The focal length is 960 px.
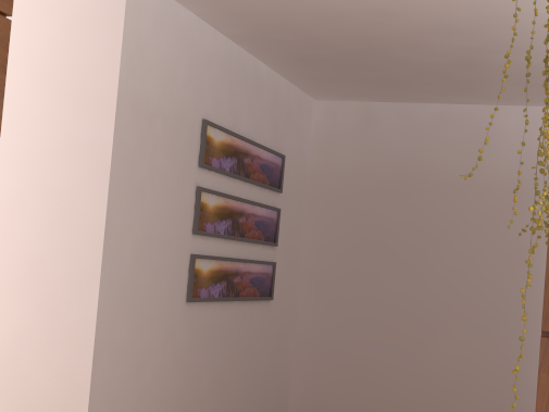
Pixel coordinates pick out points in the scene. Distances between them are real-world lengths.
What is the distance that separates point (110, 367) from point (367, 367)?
289cm

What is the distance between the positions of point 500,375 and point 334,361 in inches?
44.8

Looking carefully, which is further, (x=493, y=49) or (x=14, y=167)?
(x=493, y=49)

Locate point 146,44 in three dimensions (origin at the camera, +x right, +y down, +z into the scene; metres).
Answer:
(-0.57, -0.72, 4.32)

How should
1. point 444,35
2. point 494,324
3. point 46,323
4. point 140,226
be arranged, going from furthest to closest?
point 494,324
point 444,35
point 140,226
point 46,323

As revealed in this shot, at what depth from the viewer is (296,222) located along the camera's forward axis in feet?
22.0

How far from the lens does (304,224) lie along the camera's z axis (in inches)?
272

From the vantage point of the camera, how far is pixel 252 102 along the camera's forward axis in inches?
224

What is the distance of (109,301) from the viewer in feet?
13.5

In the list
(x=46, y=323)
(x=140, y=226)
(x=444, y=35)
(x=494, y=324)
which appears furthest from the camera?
(x=494, y=324)

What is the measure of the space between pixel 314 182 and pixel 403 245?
0.79m

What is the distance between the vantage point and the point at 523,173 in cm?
648

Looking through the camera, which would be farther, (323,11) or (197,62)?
(197,62)

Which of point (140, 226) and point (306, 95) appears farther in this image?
point (306, 95)

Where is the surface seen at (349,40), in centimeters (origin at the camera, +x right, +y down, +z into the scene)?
(39, -87, 510)

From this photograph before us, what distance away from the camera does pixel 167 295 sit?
185 inches

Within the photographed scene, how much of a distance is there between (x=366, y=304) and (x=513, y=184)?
4.24 ft

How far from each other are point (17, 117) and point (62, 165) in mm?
318

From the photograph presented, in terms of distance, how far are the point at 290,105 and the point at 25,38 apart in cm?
247

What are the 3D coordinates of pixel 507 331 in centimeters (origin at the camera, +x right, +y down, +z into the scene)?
(154, 83, 642)

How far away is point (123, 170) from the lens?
13.7 ft

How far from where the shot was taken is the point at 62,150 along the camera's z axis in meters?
4.15

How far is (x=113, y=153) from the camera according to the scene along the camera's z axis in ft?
13.4
